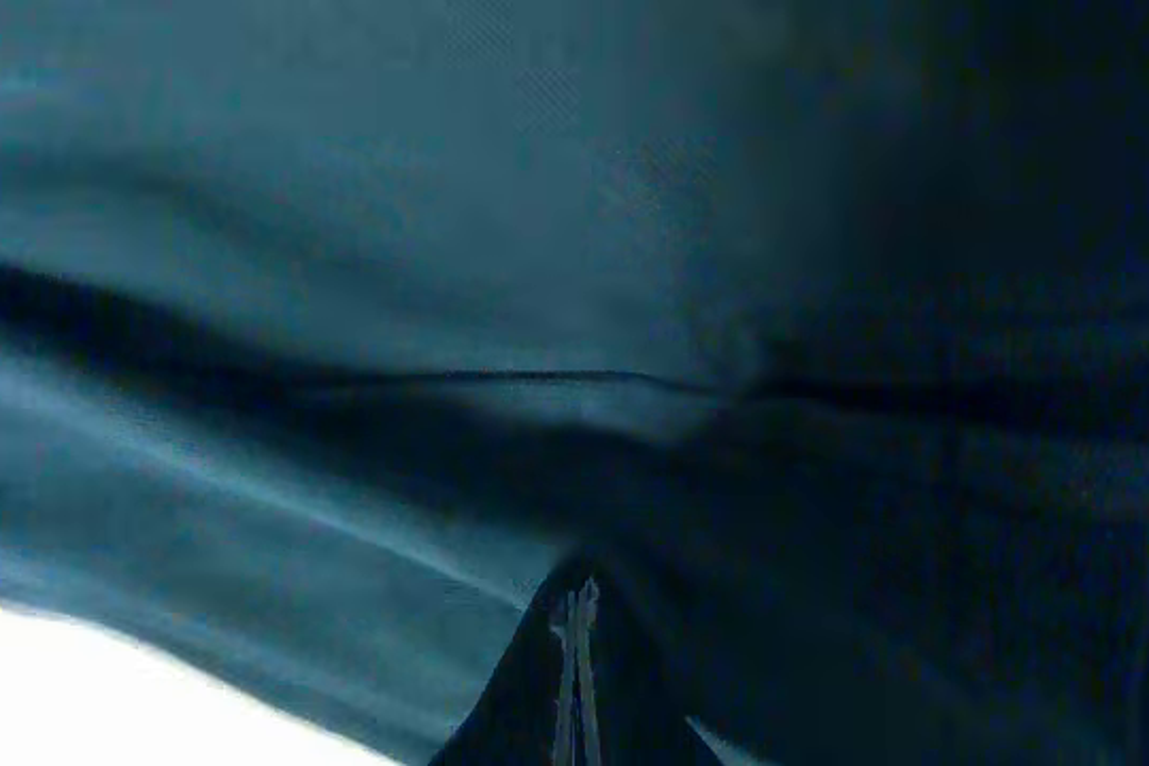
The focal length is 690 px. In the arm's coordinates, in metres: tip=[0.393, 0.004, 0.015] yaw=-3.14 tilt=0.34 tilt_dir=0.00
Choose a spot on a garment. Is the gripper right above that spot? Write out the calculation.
Garment: at (426, 296)
Where the gripper would land: (623, 530)
Gap right in the picture ~ -0.036 m
Gap up in the picture ~ 0.036 m
Picture right, in the arm's axes = (cos(yaw), sin(yaw)) = (cos(-3.14), sin(-3.14)) = (-1.000, -0.002)
Picture up, in the arm's axes = (-sin(yaw), cos(yaw)) = (0.002, -1.000)
Move = gap right * picture right + gap up * picture up = -0.036 * (-1.000, -0.002) + 0.036 * (0.002, -1.000) = (0.036, -0.036) m
Goal = tip + move = (0.393, 0.004) + (0.036, -0.036) = (0.429, -0.032) m
Length of the move = sqrt(0.036**2 + (-0.036)**2) = 0.051 m
Lined up (within 0.02 m)? 0.051 >= 0.02, so no
